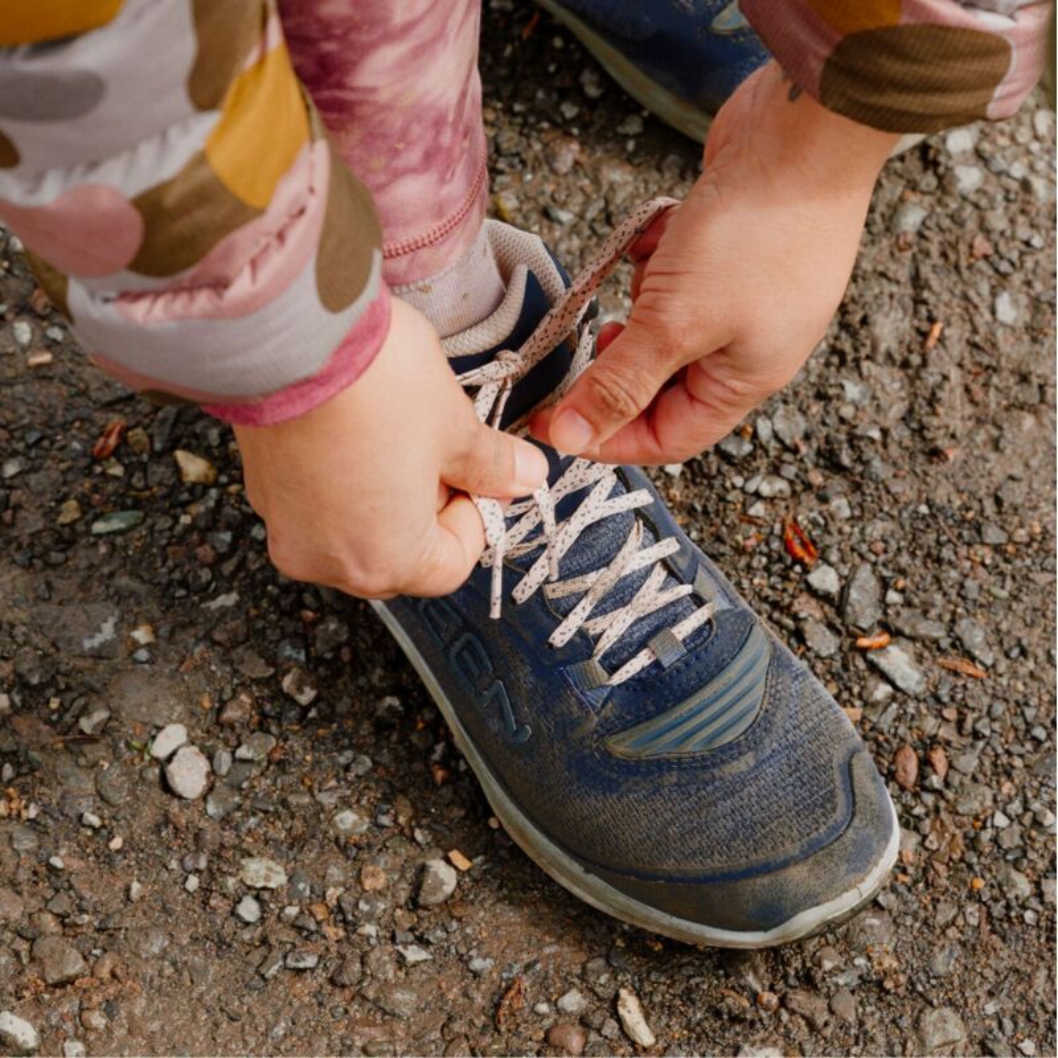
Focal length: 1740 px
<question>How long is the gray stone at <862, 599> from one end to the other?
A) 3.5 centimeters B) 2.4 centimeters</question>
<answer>B)</answer>
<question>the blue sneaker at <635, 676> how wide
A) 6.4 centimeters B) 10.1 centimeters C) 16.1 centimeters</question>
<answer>B)</answer>
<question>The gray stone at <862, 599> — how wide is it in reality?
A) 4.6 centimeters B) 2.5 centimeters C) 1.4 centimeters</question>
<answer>C)</answer>
